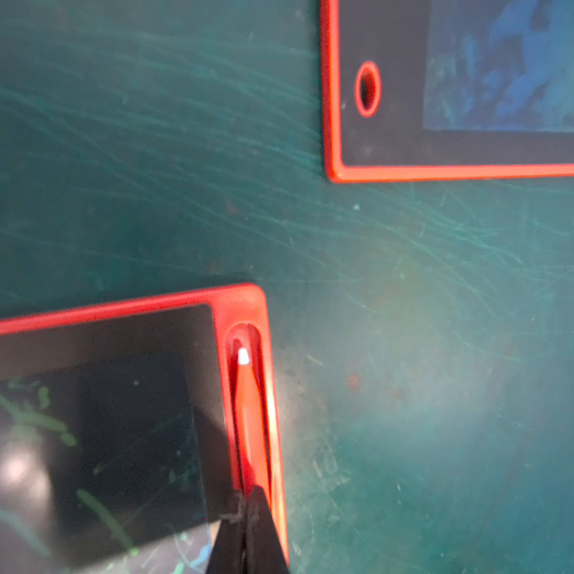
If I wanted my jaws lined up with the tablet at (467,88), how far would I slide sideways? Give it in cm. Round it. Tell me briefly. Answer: 6 centimetres right, more or less.
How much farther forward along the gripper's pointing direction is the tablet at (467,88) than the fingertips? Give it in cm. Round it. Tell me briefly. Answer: Looks like 5 centimetres.
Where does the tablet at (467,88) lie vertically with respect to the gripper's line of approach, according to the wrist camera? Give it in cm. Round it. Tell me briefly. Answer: Looks like 10 centimetres up.
